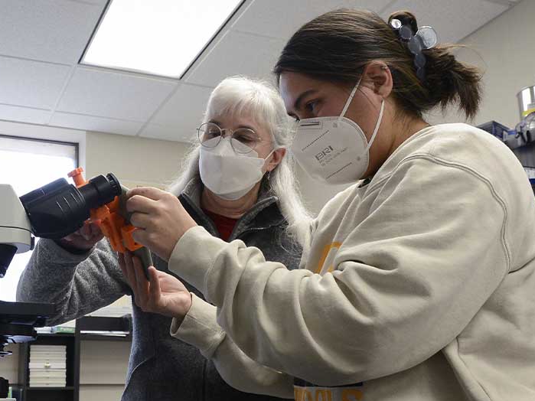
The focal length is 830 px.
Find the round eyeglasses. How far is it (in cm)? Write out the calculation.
Pixel: (234, 136)
Edge pixels: (197, 132), (260, 141)
Size in pixels = √((260 - 197)² + (141 - 132)²) = 64 px
Physical size ≈ 12.2 cm
Distance = focal length × physical size / size in pixels = 830 × 12.2 / 64 = 158.2 cm
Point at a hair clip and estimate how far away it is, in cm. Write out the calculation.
Pixel: (416, 42)
Edge pixels: (396, 18), (423, 77)
Size in pixels = √((423 - 396)² + (77 - 18)²) = 65 px
Physical size ≈ 9.8 cm
Distance = focal length × physical size / size in pixels = 830 × 9.8 / 65 = 125.1 cm
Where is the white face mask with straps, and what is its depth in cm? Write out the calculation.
Pixel: (334, 145)
Edge pixels: (299, 163), (381, 122)
Size in pixels = √((381 - 299)² + (163 - 122)²) = 92 px
Physical size ≈ 14.2 cm
Distance = focal length × physical size / size in pixels = 830 × 14.2 / 92 = 128.1 cm
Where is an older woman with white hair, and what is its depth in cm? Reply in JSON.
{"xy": [175, 368], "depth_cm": 151.0}
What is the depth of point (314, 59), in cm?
122.3
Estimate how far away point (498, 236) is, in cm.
101.9
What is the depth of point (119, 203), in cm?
115.3
